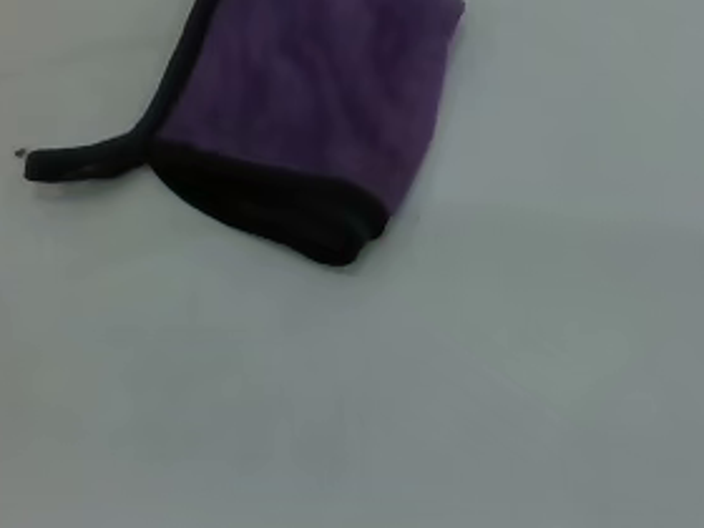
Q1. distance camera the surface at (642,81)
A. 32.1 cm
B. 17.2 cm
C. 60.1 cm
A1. C. 60.1 cm

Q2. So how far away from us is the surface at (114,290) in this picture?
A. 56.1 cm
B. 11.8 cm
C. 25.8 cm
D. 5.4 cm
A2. A. 56.1 cm

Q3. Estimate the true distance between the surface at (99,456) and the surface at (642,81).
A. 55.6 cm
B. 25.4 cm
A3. B. 25.4 cm

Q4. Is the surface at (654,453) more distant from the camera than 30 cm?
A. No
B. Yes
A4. B. Yes

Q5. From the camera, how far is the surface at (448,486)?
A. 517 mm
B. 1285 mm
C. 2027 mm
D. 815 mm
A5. A. 517 mm

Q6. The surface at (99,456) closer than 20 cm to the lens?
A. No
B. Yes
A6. A. No

